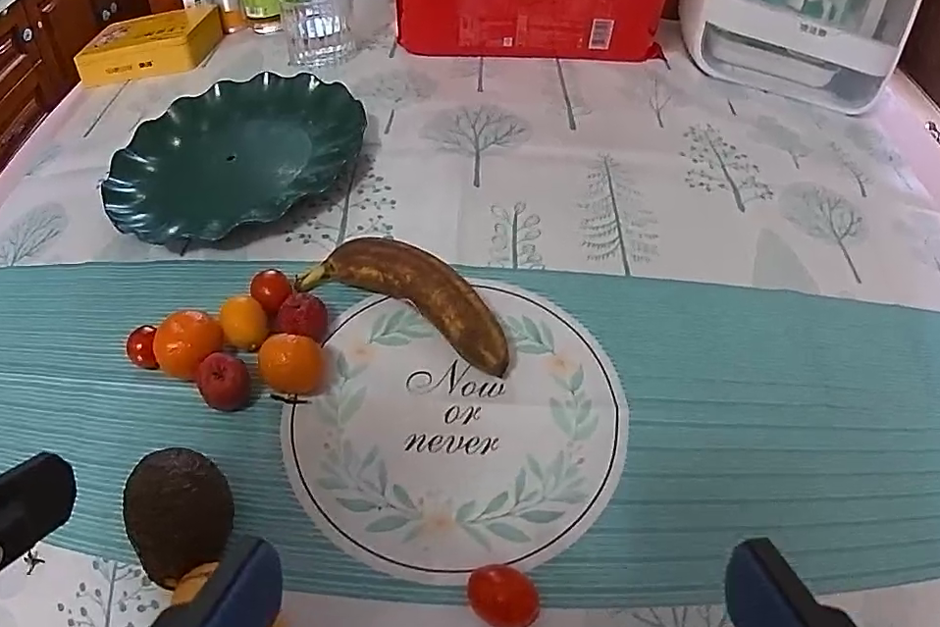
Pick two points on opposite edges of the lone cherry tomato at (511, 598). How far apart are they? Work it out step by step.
Physical span: about 3.5 cm
Edges: (467, 598), (540, 598)
Span in the image = 540 - 467 = 73 px
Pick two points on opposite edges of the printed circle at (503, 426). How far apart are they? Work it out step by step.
Physical span: about 20.5 cm
Edges: (285, 463), (626, 406)
Span in the image = sqrt((626 - 285)^2 + (463 - 406)^2) = 346 px
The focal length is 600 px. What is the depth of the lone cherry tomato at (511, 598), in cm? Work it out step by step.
Depth = focal length * physical span / span in the image = 600 * 3.5 / 73 = 28.8 cm
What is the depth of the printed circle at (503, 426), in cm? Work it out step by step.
Depth = focal length * physical span / span in the image = 600 * 20.5 / 346 = 35.5 cm
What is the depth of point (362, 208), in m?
0.444
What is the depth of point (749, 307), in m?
0.411
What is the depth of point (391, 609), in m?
0.286
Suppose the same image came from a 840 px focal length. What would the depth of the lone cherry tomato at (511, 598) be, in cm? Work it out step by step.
Depth = focal length * physical span / span in the image = 840 * 3.5 / 73 = 40.3 cm
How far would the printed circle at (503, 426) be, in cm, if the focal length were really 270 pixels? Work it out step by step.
Depth = focal length * physical span / span in the image = 270 * 20.5 / 346 = 16.0 cm
